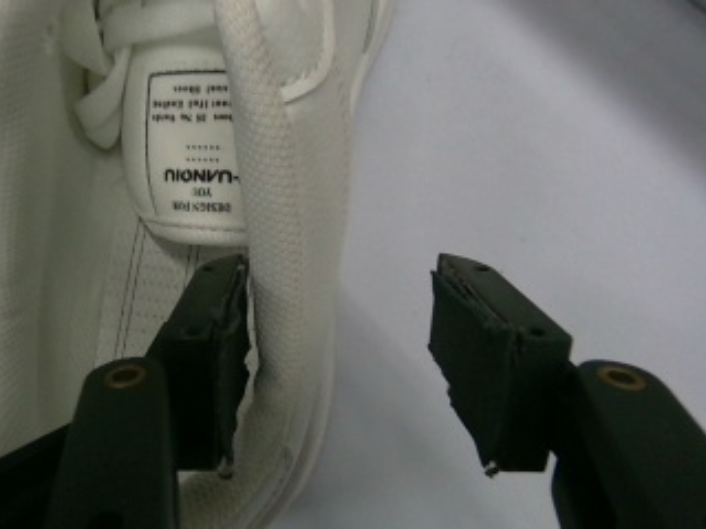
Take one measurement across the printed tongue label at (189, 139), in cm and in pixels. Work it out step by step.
True span ~ 4.1 cm
Endpoints: (182, 73), (199, 228)
Apparent span = sqrt((199 - 182)**2 + (228 - 73)**2) = 156 px
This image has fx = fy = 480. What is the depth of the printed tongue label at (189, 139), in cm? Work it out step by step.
Depth = focal length * true span / apparent span = 480 * 4.1 / 156 = 12.6 cm
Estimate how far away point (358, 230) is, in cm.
17.3
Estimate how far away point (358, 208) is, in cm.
17.5
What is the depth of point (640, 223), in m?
0.160
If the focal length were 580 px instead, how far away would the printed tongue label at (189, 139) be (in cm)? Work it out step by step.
Depth = focal length * true span / apparent span = 580 * 4.1 / 156 = 15.2 cm
